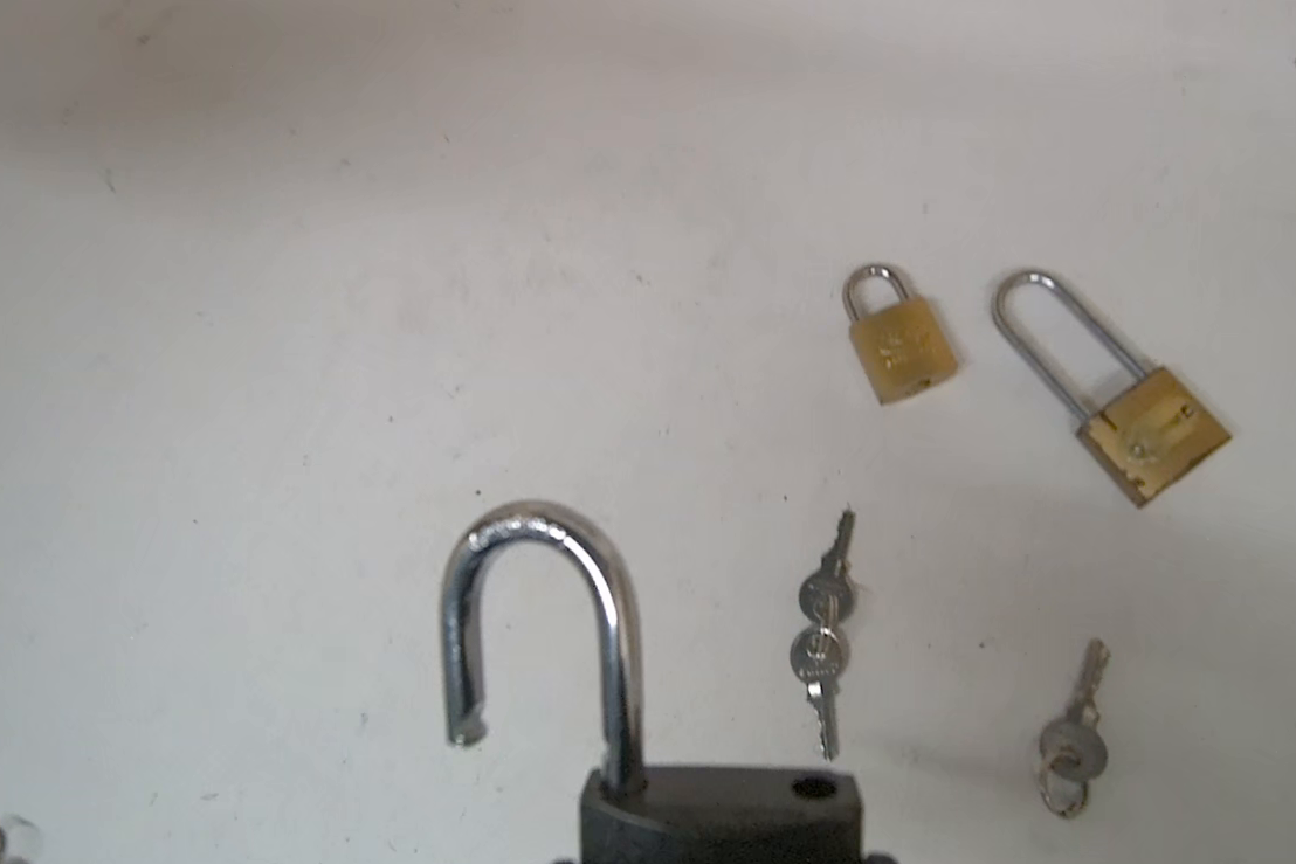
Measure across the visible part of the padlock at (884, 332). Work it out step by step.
Actual span ≈ 2.6 cm
Opposite edges: (854, 347), (932, 310)
Span in the image = √((932 − 854)² + (347 − 310)²) = 86 px
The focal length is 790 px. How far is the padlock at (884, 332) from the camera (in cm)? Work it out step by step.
Distance = focal length × actual span / span in the image = 790 × 2.6 / 86 = 23.9 cm
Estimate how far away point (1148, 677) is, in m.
0.205
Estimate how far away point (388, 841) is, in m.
0.217
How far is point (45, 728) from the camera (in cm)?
24.2
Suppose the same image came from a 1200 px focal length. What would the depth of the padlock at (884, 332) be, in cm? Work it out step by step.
Distance = focal length × actual span / span in the image = 1200 × 2.6 / 86 = 36.3 cm
